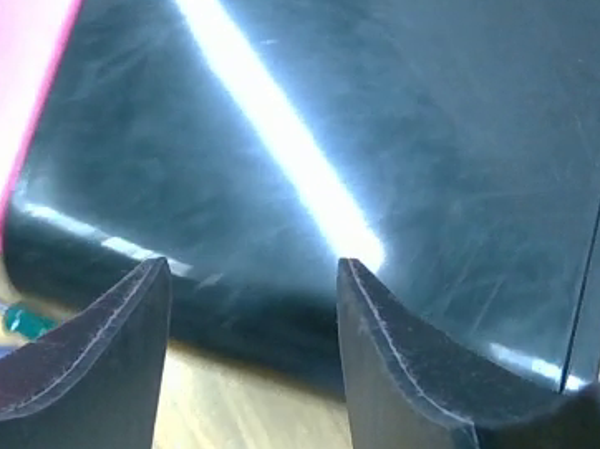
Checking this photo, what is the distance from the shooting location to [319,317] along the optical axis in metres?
0.19

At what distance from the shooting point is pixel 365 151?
0.19 metres

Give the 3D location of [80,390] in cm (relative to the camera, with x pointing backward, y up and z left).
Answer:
(-8.4, -2.1, 2.8)

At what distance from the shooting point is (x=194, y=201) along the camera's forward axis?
0.20 m

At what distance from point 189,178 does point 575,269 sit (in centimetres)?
11.4

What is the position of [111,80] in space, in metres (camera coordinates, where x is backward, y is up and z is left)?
(-0.213, 0.048, 0.063)

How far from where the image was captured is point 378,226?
0.616ft

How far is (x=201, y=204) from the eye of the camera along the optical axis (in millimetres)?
199

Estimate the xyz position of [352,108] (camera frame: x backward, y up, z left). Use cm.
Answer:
(-19.5, 3.5, -1.6)

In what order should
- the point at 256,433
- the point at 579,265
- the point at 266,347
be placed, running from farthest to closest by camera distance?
1. the point at 256,433
2. the point at 266,347
3. the point at 579,265

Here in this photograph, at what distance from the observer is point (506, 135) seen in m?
0.18

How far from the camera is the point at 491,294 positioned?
0.18 metres

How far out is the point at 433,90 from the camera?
0.626 ft

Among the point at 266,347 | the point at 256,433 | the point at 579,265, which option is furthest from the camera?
the point at 256,433

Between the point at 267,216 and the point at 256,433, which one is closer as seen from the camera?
the point at 267,216

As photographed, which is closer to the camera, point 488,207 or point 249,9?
point 488,207

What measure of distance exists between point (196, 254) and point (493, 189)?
0.09 metres

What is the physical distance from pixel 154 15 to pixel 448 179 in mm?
111

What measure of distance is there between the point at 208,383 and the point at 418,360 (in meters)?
0.31

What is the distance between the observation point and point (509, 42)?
18.9cm

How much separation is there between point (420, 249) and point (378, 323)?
84mm

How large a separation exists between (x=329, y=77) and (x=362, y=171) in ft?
0.10

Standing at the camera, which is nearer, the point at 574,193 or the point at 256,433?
the point at 574,193
